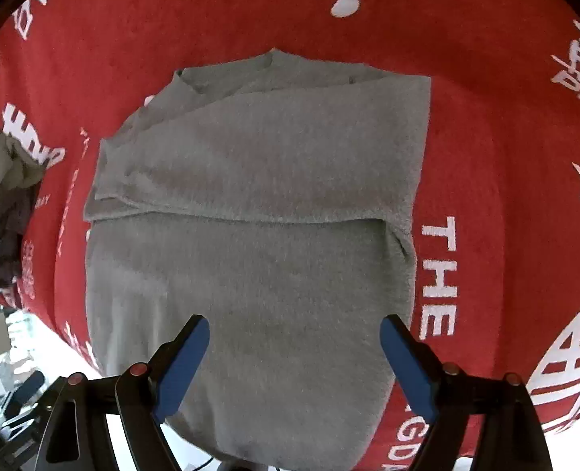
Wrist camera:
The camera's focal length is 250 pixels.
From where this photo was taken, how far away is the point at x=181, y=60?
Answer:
Depth: 9.3 in.
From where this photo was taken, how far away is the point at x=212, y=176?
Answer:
Depth: 8.7 in.
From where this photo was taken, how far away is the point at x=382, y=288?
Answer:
Depth: 6.4 in.
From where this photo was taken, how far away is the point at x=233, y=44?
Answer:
Depth: 8.6 in.
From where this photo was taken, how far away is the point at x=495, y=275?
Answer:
Depth: 5.7 in.
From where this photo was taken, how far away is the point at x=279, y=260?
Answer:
Depth: 7.3 in.
